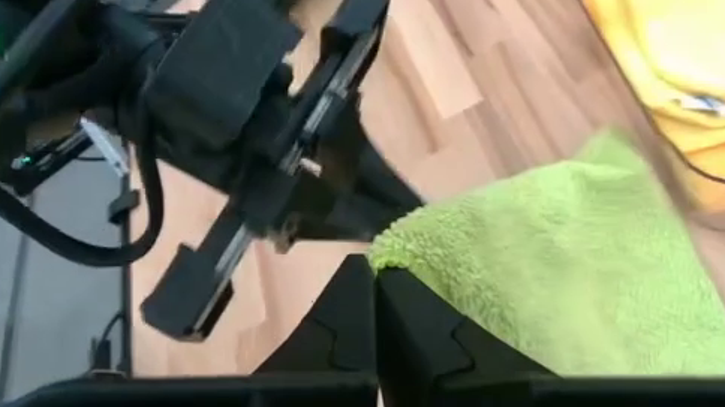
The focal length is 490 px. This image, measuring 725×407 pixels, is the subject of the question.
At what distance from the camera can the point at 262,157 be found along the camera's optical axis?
7.98 inches

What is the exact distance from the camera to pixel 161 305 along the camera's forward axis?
0.589 feet

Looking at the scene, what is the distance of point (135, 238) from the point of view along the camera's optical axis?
62.0cm

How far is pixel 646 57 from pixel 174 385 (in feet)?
1.314

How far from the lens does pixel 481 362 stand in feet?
0.206

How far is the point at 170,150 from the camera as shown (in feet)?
0.669

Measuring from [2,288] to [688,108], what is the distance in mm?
2875

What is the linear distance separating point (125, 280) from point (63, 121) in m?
0.470

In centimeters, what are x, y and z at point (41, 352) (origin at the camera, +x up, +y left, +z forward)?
(-63.6, 137.0, 198.0)

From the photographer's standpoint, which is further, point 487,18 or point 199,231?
point 199,231

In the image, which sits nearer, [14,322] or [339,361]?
[339,361]

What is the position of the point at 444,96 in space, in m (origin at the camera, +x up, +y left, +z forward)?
(0.104, -0.078, 0.472)

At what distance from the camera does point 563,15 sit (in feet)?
1.459

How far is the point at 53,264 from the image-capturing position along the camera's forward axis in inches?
85.81

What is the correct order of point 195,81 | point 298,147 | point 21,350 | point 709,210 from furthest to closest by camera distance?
1. point 21,350
2. point 709,210
3. point 298,147
4. point 195,81

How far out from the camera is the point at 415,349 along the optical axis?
0.071 metres

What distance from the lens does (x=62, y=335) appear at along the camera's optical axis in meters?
1.949

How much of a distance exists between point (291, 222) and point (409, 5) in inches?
16.15

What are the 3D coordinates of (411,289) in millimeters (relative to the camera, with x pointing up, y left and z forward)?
(-15, -9, 87)

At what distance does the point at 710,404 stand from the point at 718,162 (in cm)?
34.6

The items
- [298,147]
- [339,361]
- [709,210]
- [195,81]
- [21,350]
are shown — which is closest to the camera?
[339,361]

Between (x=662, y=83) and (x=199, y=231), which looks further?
(x=199, y=231)
